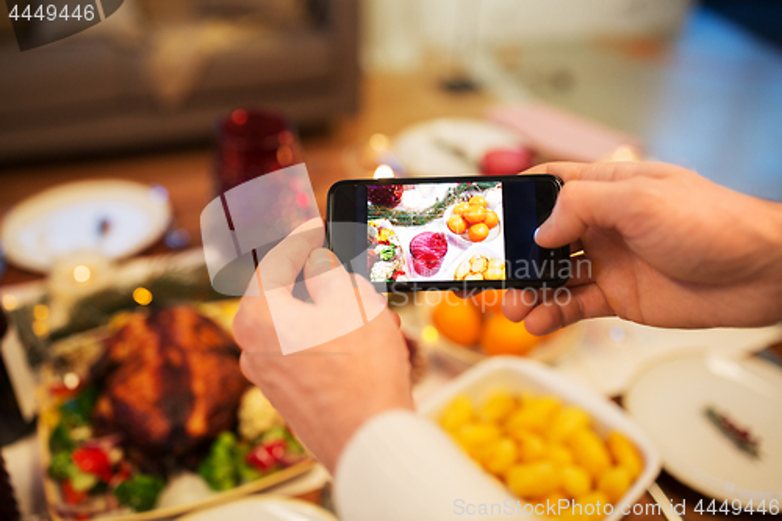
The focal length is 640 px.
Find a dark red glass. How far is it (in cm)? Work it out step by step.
Location: (252, 147)
Endpoints: (216, 169), (290, 124)
Size in the image = sqrt((290 - 216)^2 + (169 - 124)^2) = 87 px
Physical size ≈ 8.3 cm
Distance = focal length * physical size / size in the image = 640 * 8.3 / 87 = 61.1 cm
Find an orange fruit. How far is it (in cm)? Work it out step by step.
Location: (505, 337)
Endpoints: (482, 334), (538, 343)
Size in the image = sqrt((538 - 482)^2 + (343 - 334)^2) = 57 px
Physical size ≈ 5.1 cm
Distance = focal length * physical size / size in the image = 640 * 5.1 / 57 = 57.3 cm
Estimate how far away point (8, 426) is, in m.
0.528
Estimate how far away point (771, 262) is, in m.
0.384
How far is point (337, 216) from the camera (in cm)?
40.9
